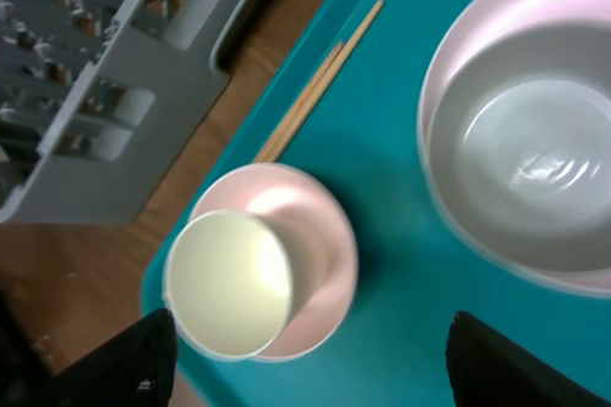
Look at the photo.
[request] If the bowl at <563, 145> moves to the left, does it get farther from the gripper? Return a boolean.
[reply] false
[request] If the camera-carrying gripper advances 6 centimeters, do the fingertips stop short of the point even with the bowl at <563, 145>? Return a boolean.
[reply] true
